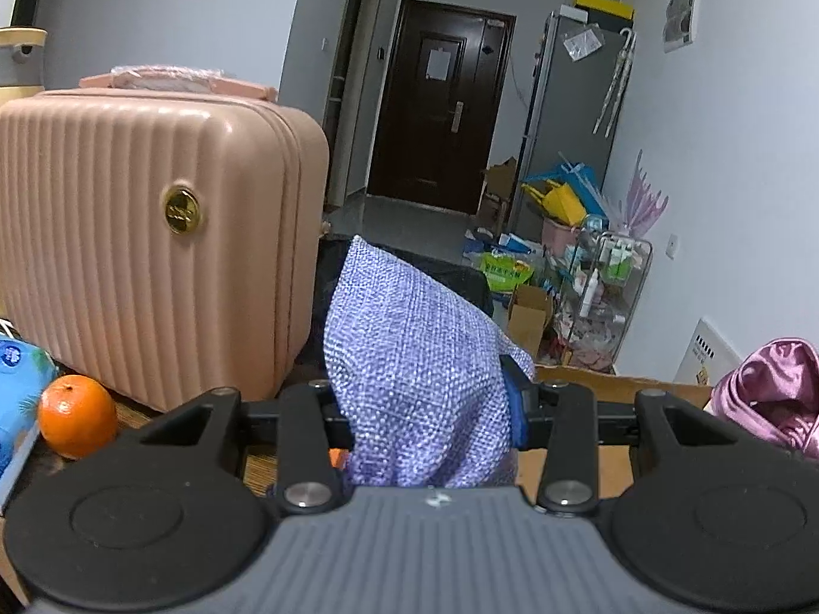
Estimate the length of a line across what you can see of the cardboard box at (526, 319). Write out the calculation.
Real size ~ 17.3 cm
Endpoints: (509, 313), (545, 327)
Size in the image = sqrt((545 - 509)**2 + (327 - 313)**2) = 39 px
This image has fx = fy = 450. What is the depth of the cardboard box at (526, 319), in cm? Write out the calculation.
Depth = focal length * real size / size in the image = 450 * 17.3 / 39 = 199.6 cm
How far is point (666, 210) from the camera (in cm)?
167.5
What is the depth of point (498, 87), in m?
4.241
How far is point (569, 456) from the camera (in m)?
0.072
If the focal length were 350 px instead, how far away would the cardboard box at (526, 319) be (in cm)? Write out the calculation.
Depth = focal length * real size / size in the image = 350 * 17.3 / 39 = 155.3 cm
